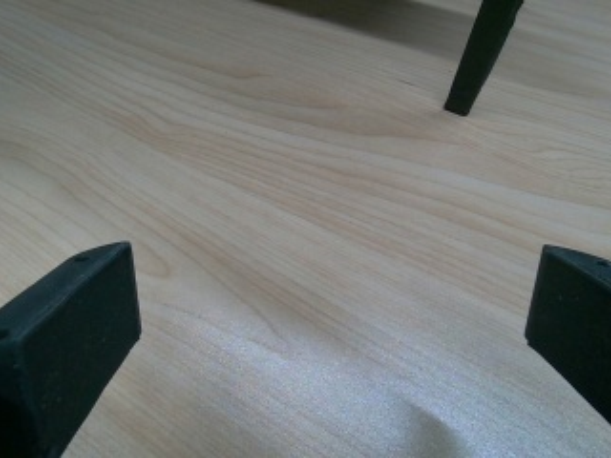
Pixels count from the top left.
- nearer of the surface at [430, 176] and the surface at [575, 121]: the surface at [430, 176]
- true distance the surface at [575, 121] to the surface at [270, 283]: 152 mm
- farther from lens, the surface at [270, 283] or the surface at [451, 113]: the surface at [451, 113]
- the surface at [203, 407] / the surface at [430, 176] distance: 101 mm
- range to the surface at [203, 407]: 86 mm
